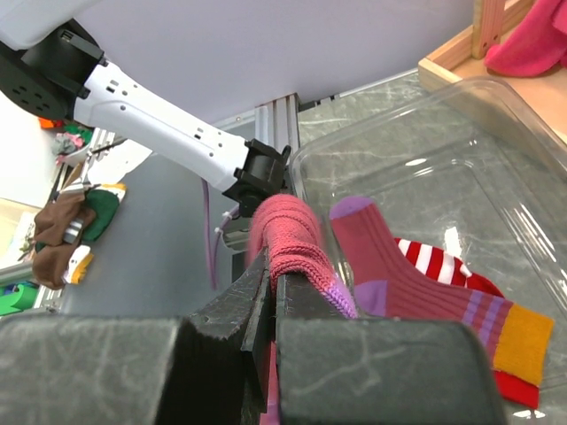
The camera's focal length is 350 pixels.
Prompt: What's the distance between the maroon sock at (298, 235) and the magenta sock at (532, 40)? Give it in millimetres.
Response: 560 millimetres

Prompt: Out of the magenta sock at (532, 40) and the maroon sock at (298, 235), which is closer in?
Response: the maroon sock

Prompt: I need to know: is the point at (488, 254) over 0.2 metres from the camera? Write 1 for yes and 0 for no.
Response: 1

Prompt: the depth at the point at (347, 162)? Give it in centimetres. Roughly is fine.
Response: 59 centimetres

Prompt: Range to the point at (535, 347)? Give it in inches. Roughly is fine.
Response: 14 inches

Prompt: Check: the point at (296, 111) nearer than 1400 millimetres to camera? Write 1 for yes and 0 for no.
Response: 1

